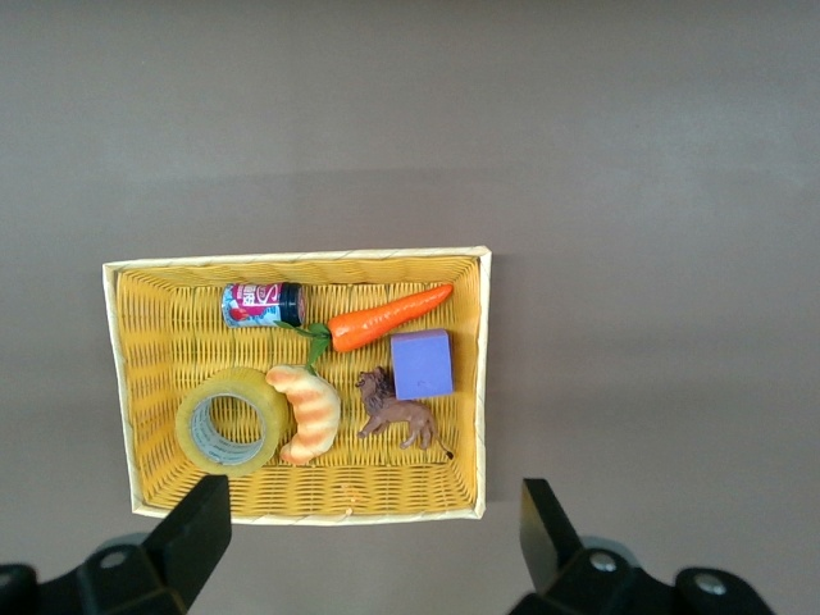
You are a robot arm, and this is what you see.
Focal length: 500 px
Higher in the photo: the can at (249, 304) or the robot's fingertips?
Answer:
the can at (249, 304)
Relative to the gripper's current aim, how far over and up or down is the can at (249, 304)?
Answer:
15.7cm to the left, 2.4cm up
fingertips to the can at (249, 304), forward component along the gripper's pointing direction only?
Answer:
35.9cm
